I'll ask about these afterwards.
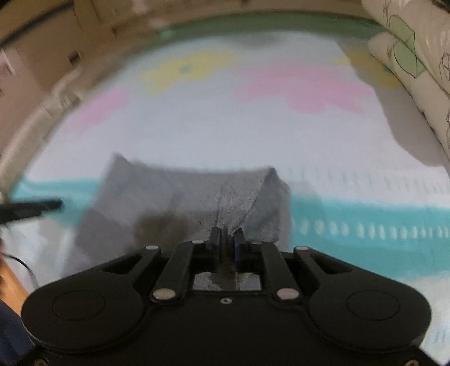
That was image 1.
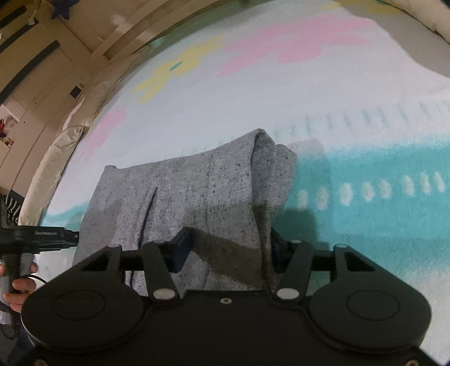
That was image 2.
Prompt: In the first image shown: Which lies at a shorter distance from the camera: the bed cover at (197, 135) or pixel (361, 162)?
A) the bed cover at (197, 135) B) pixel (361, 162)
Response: B

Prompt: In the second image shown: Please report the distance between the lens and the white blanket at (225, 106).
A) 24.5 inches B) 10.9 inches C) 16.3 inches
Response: B

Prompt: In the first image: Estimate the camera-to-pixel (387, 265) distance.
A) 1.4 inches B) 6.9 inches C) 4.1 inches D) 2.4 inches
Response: B

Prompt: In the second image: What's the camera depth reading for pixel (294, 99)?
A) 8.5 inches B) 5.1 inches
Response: A

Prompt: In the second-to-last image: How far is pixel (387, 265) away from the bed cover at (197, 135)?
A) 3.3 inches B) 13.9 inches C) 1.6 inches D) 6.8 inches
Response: B

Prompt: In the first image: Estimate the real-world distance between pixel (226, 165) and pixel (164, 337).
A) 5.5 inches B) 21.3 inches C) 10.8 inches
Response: C

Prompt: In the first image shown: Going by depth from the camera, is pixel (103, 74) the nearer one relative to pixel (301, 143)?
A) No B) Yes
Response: A

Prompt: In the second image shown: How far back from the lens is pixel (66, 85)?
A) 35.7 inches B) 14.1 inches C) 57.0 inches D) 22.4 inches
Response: A

